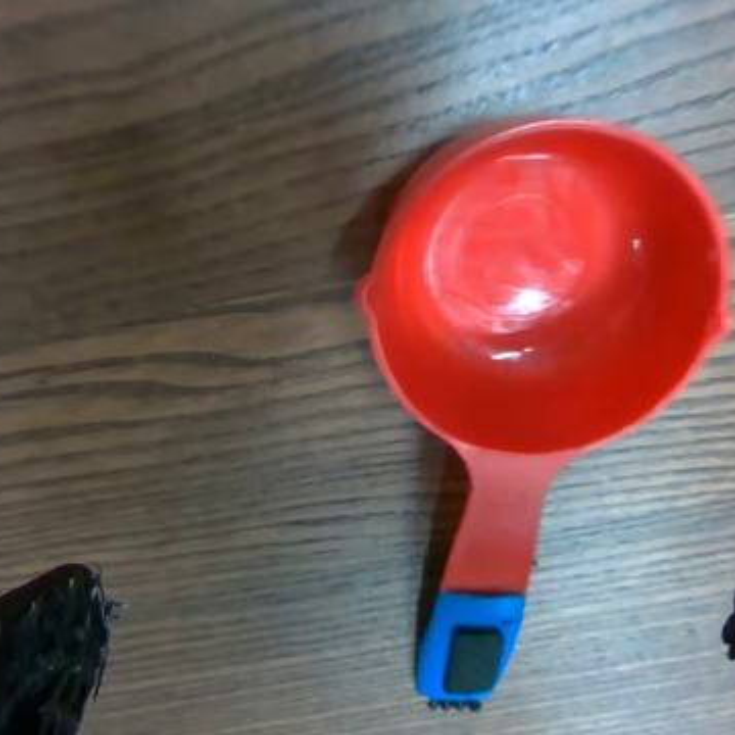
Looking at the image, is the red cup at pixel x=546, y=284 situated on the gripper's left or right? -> right
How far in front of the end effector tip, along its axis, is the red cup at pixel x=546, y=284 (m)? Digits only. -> 0.063
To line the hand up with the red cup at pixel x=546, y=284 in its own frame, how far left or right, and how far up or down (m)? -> 0.025 to the right, 0.026 up
